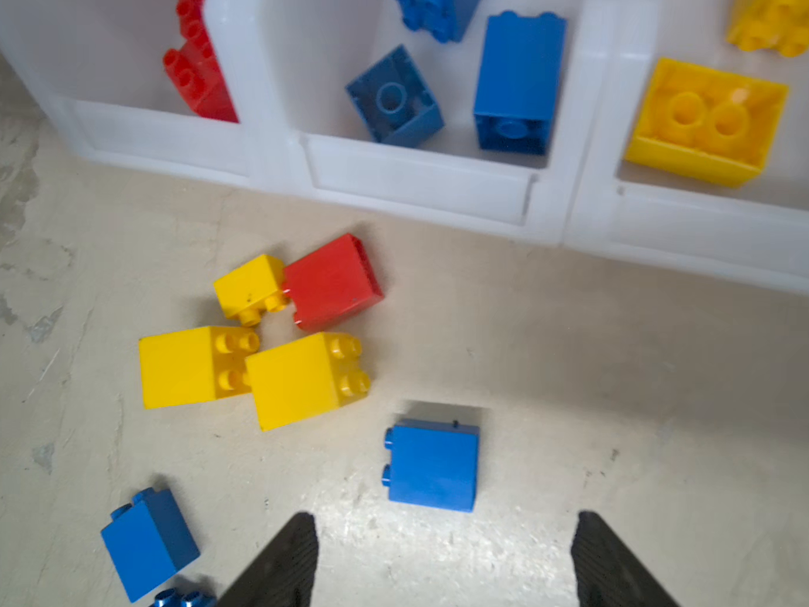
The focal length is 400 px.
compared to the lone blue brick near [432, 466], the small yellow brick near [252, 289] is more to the left in this shot.
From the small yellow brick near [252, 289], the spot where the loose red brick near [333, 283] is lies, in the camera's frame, 4.2 cm to the right, 0.2 cm up and 0.8 cm back.
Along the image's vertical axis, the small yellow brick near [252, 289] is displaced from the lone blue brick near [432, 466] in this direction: up.
